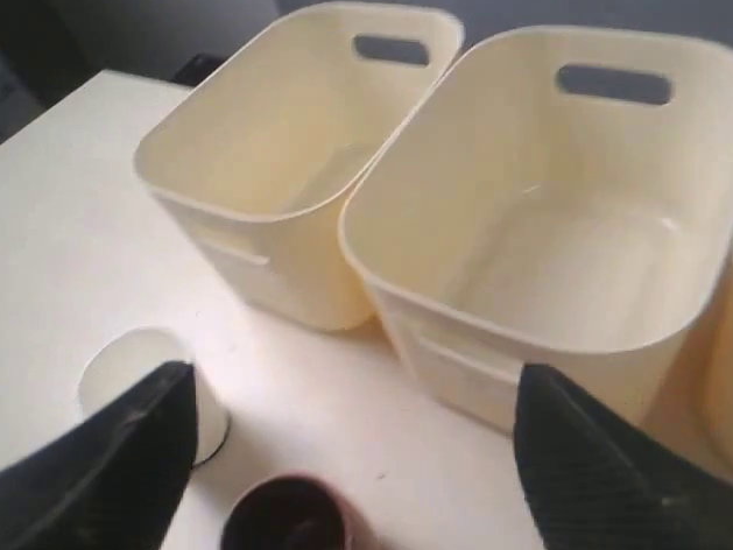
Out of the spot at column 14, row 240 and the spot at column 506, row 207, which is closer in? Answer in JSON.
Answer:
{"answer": "spot at column 506, row 207"}
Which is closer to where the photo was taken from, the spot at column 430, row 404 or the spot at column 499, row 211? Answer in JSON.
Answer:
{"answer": "spot at column 430, row 404"}
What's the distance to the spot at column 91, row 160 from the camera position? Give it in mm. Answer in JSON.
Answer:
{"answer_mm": 674}
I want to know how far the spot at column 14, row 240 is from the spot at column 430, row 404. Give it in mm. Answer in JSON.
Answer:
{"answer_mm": 480}
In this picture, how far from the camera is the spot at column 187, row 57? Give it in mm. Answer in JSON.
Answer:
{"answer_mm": 1389}
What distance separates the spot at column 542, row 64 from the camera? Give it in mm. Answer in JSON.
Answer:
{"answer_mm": 410}
